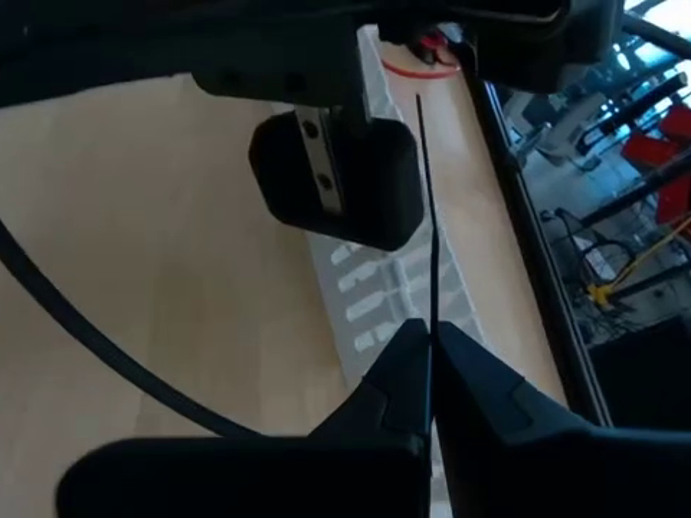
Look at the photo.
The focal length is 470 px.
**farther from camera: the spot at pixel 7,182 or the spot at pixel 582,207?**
spot at pixel 582,207

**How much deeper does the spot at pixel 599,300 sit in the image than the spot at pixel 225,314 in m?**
2.17

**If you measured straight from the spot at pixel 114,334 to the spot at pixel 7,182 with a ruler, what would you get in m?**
0.06

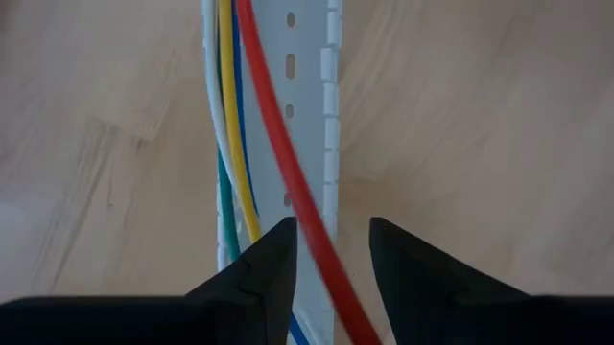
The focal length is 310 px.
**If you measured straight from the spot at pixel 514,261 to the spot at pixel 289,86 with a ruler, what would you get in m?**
0.16

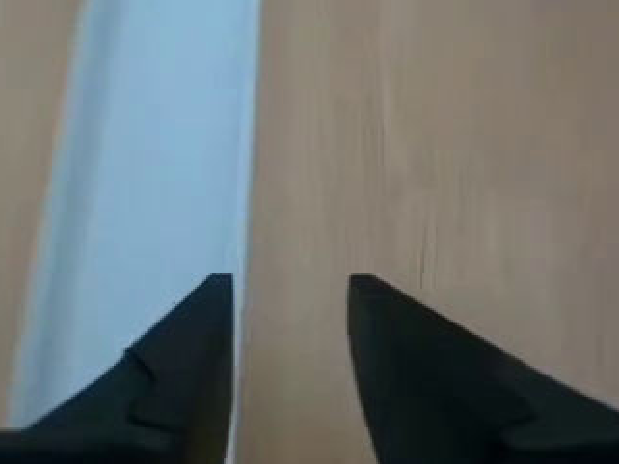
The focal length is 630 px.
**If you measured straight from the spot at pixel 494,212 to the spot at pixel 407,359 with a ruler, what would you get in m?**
0.11

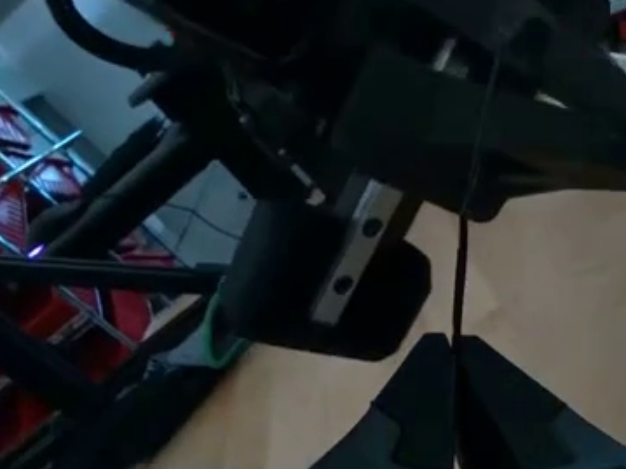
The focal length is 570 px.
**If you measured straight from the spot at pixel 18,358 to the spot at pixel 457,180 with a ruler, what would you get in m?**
0.56

